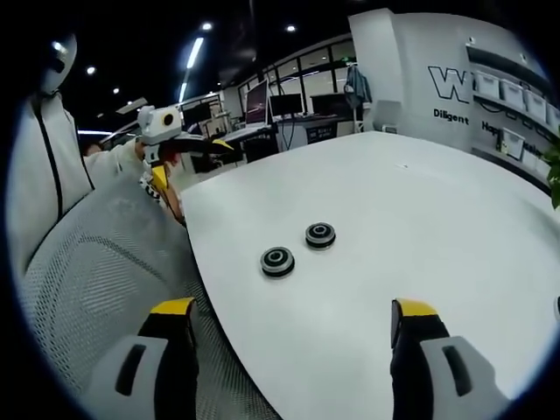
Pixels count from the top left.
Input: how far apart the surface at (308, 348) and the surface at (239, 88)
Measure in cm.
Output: 634.3 centimeters.
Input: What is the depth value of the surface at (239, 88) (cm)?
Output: 471.5 centimeters.
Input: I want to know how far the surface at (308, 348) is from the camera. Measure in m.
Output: 0.143 meters.
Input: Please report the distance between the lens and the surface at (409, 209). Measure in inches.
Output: 11.7 inches.
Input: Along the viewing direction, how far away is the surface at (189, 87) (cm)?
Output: 373.7 centimeters.
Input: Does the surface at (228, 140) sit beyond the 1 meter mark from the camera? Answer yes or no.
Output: No.
